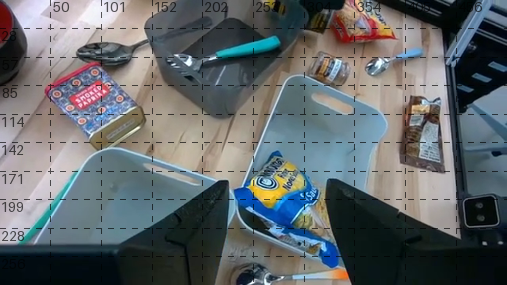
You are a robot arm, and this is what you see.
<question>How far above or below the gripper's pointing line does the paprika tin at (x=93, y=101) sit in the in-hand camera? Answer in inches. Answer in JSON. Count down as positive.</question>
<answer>{"down_in": -0.2}</answer>
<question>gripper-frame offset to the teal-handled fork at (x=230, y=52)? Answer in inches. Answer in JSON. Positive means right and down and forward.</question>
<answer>{"right_in": -2.0, "down_in": -2.1, "forward_in": 12.3}</answer>
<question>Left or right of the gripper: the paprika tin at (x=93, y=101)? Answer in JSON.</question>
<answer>{"value": "left"}</answer>
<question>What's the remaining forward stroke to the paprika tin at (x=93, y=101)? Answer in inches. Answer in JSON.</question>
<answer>{"value_in": 7.2}</answer>
